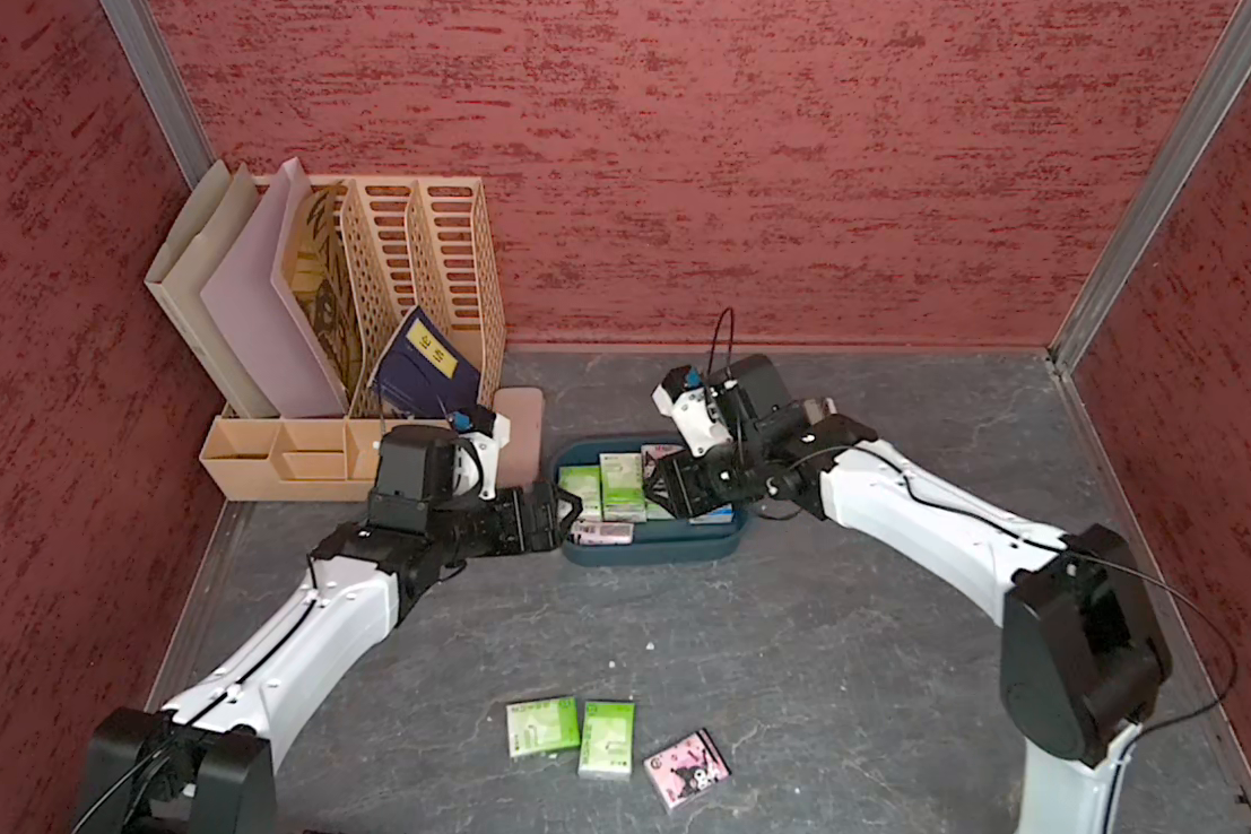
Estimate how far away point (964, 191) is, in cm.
106.3
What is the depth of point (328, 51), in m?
0.92
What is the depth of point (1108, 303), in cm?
117.1
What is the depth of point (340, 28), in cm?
89.8
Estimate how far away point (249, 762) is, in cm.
42.4
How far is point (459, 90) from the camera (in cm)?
95.4
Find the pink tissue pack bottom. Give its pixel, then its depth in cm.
(696, 762), 82.8 cm
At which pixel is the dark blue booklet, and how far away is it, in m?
(420, 368), 1.068 m
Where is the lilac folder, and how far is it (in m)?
(243, 294), 0.920 m
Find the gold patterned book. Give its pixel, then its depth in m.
(315, 278), 1.018 m
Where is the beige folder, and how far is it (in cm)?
(192, 254), 90.6 cm
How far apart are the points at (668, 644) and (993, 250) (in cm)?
70.3
